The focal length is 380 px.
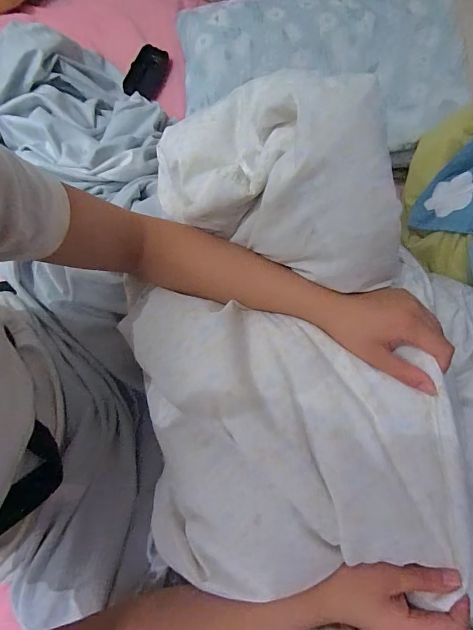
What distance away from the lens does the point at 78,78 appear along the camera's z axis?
0.602 m

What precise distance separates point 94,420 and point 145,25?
79.4cm

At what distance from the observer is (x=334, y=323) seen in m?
0.353

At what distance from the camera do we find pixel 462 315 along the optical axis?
1.371 feet

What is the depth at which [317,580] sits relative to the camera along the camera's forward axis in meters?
0.346

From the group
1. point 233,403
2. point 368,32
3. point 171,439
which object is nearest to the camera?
point 233,403

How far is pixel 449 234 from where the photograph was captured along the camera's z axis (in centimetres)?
48.3

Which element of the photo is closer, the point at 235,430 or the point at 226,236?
the point at 235,430

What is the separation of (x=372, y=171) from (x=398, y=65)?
404 millimetres

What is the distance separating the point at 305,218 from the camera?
317mm

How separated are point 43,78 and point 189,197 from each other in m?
0.376

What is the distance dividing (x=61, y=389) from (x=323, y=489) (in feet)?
0.945

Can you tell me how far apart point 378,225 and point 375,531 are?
10.11 inches

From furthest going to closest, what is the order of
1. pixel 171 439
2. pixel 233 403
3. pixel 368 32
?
pixel 368 32 > pixel 171 439 > pixel 233 403

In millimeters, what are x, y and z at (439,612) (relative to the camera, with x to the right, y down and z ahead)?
(171, 249, 324)

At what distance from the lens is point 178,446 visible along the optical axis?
1.207 ft

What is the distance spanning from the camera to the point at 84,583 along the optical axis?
0.412 metres

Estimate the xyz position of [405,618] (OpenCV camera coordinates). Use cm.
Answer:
(14.2, 25.4, 32.4)

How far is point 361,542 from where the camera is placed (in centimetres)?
32.7

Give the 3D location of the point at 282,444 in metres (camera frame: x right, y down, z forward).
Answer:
(0.038, 0.106, 0.312)

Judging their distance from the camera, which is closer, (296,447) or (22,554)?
(296,447)

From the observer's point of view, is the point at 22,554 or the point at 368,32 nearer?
the point at 22,554

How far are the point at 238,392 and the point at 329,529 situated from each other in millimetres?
139
